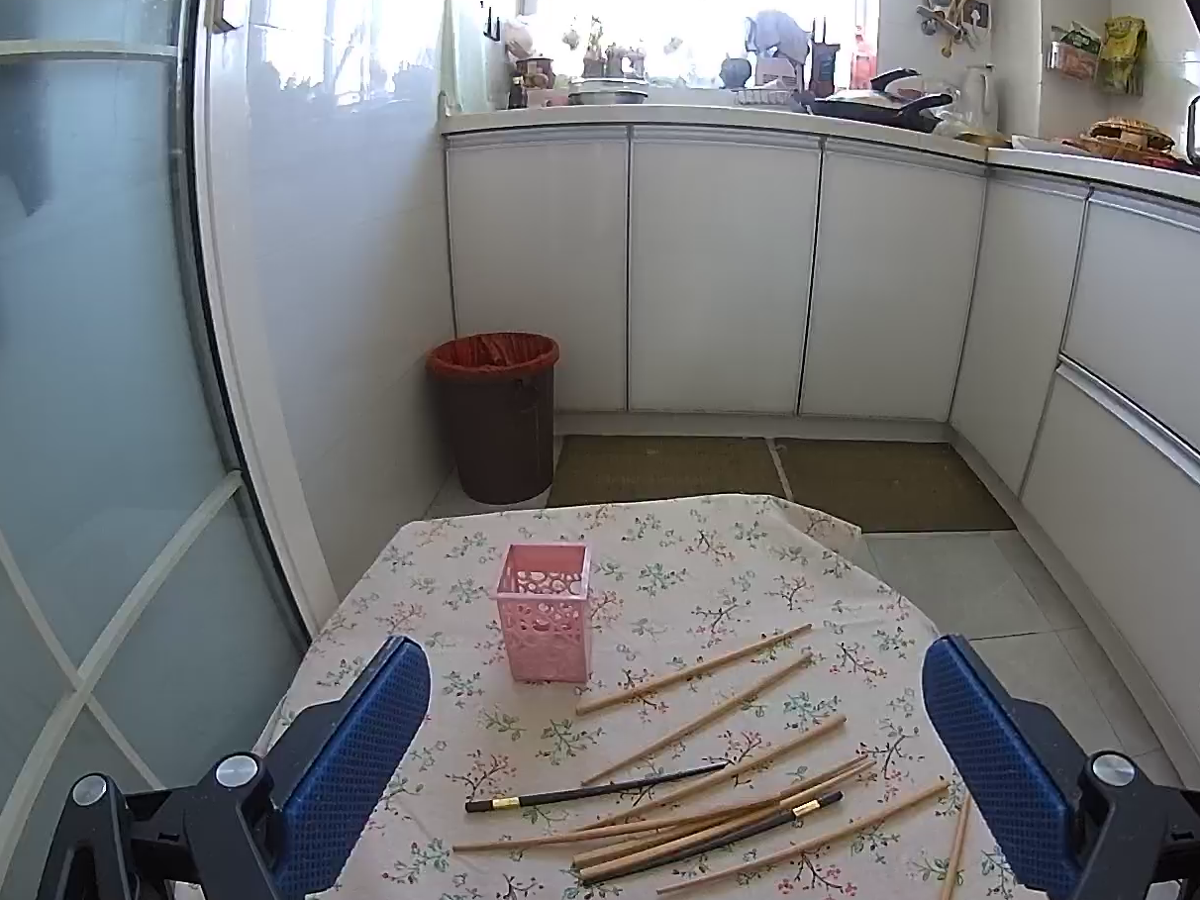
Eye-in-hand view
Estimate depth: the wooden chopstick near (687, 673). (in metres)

0.519m

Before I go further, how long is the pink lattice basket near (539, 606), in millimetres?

121mm

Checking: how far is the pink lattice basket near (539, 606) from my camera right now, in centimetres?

46.5cm

